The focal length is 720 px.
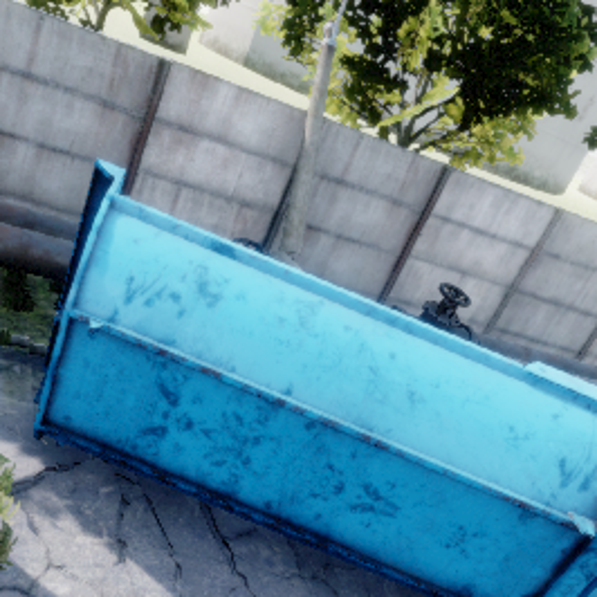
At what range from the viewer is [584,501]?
6.66 m

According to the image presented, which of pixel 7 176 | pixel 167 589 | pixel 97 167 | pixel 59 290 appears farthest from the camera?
pixel 7 176

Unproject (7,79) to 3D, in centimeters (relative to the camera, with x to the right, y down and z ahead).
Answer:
(-455, -332, 1121)

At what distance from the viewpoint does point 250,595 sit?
6.66 m

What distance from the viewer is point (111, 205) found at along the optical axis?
7072 mm

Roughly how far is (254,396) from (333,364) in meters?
0.77

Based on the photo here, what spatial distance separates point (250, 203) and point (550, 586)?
8742 millimetres

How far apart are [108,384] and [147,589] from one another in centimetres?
194

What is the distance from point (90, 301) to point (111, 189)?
1.39 m

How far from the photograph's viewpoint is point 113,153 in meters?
12.3

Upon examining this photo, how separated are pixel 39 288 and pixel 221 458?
5.86 meters

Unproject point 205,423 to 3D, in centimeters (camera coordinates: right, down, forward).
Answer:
(-90, 120, 663)

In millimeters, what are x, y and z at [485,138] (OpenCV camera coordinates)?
(4609, -3904, 19827)

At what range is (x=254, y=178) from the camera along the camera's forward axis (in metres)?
13.4

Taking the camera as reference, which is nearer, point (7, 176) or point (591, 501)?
point (591, 501)

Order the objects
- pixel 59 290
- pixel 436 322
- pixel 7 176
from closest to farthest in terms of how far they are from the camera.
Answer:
1. pixel 59 290
2. pixel 7 176
3. pixel 436 322

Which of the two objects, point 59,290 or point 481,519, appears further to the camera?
point 59,290

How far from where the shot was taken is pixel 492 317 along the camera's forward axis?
54.7 ft

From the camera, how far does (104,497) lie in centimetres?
707

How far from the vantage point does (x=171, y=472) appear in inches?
271

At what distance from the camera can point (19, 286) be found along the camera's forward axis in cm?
1060

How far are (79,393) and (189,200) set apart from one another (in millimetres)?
7000

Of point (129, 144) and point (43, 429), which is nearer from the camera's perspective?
point (43, 429)
